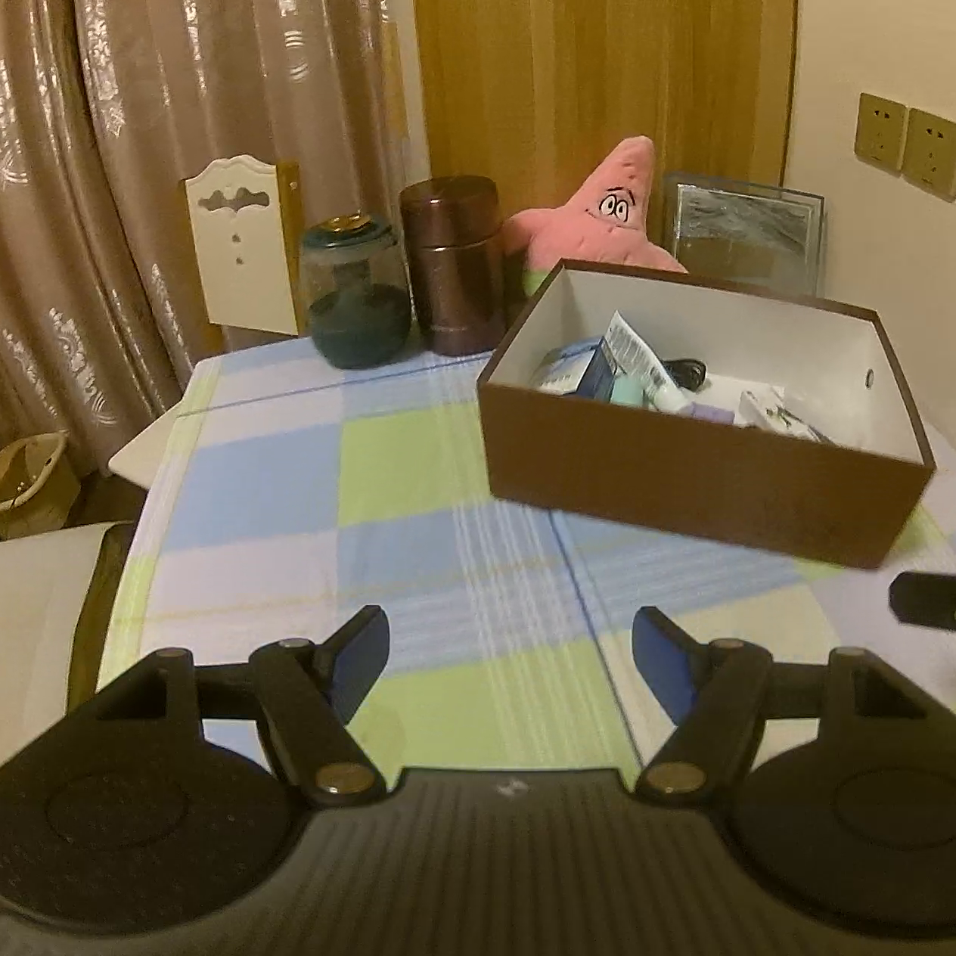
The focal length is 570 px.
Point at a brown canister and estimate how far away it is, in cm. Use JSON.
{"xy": [454, 265], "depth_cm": 57.6}
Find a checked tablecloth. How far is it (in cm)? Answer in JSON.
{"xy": [405, 484], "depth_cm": 50.0}
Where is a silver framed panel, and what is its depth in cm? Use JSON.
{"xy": [742, 231], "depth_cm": 64.5}
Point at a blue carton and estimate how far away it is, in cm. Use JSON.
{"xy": [598, 374], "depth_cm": 51.0}
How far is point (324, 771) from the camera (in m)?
0.06
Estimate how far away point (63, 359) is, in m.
1.34
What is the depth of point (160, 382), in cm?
148.1
